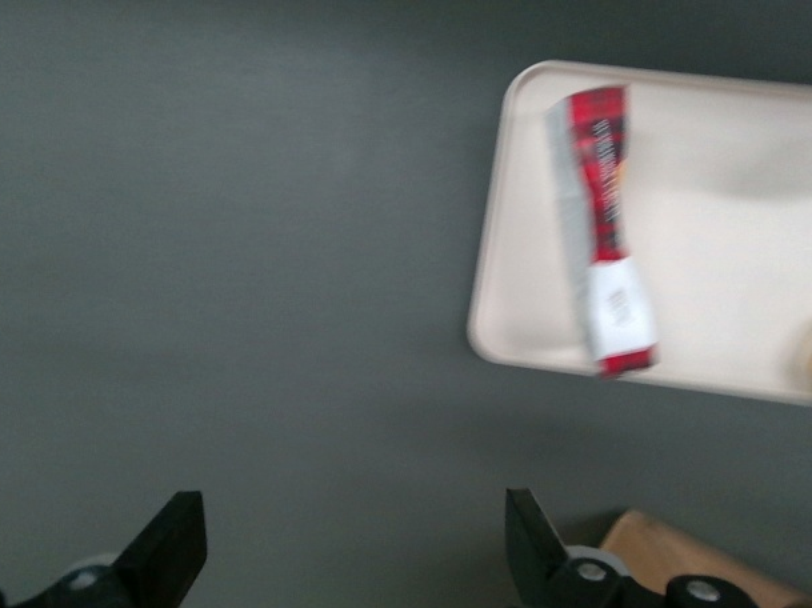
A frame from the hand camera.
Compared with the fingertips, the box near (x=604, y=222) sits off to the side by 6.7 in right.
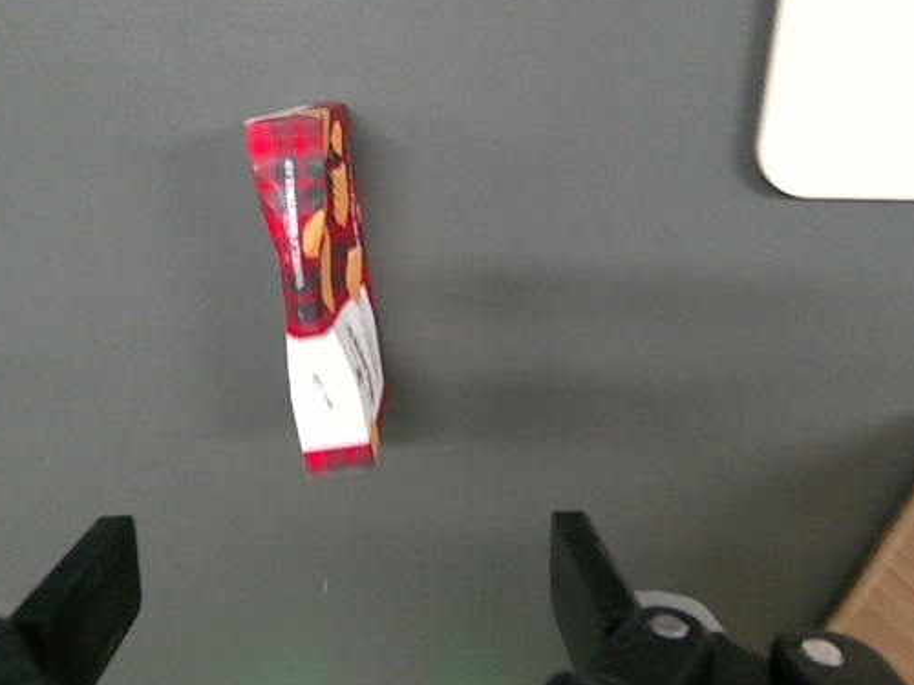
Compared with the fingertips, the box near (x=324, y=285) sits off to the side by 1.0 in left.
